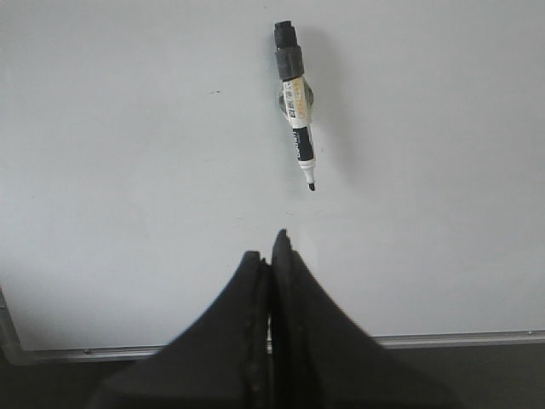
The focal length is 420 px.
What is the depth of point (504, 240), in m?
0.417
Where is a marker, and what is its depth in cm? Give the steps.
Location: (295, 94)
Edge pixels: (288, 20), (304, 174)
Apparent size = sqrt((304 - 288)^2 + (174 - 20)^2) = 155 px
Real size ≈ 12.1 cm
Distance = focal length * real size / apparent size = 420 * 12.1 / 155 = 32.8 cm
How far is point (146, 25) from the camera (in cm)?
32.6
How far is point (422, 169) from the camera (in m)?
0.385
